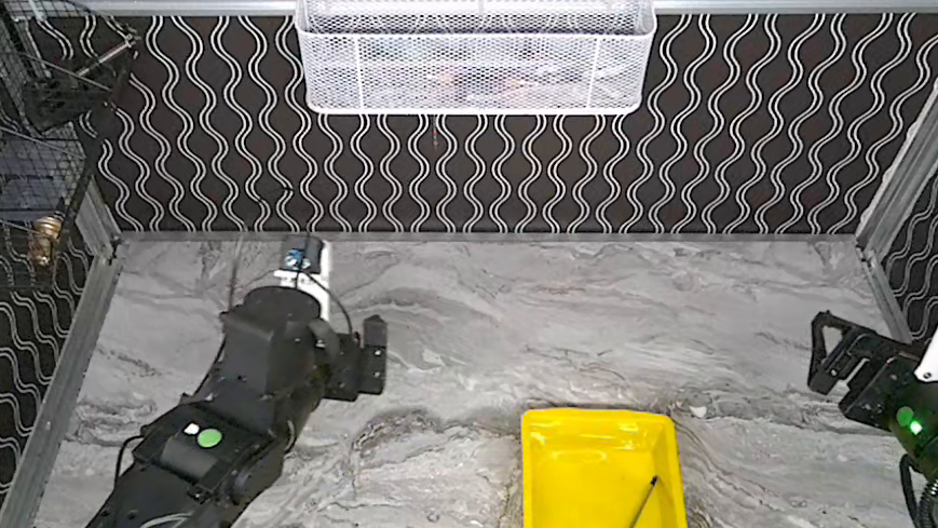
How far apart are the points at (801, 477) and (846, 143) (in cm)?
48.5
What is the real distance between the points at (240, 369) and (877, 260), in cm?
109.0
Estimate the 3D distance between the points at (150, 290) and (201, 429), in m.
0.684
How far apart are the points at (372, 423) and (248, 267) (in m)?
0.333
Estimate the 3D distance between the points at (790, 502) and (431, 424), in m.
0.442
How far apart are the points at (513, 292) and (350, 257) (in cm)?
25.1
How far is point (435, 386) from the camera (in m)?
1.063
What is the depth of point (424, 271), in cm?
120.9
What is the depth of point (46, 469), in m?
1.005
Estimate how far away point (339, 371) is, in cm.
70.3
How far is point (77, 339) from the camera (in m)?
1.170
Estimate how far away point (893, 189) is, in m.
1.173
